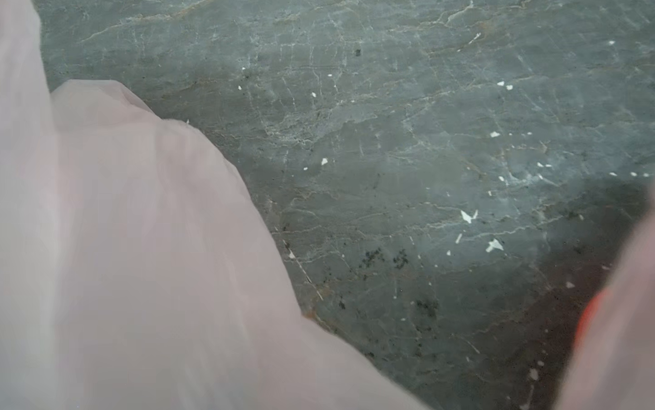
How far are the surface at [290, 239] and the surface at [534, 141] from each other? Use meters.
approx 0.205 m
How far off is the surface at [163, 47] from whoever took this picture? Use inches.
12.3 in.
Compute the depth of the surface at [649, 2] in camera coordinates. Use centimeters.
Around 32.1 cm.
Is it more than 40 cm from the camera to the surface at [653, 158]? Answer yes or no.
no
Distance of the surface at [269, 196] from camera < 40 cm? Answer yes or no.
yes
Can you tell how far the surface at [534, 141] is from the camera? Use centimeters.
25.7 cm or so.
